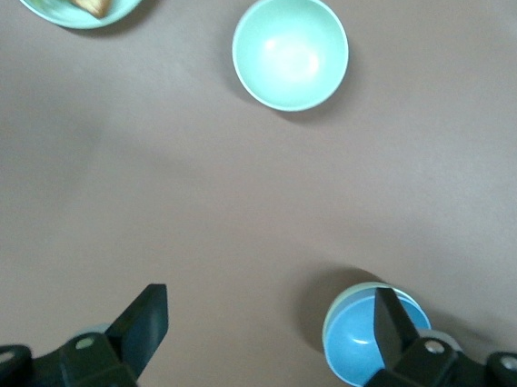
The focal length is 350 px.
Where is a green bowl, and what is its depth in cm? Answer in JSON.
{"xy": [289, 44], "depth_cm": 45.2}
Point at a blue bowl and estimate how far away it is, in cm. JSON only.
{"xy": [350, 346], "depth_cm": 47.2}
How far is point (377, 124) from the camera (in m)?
0.47
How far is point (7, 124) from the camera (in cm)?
47.3
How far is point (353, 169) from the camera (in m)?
0.48
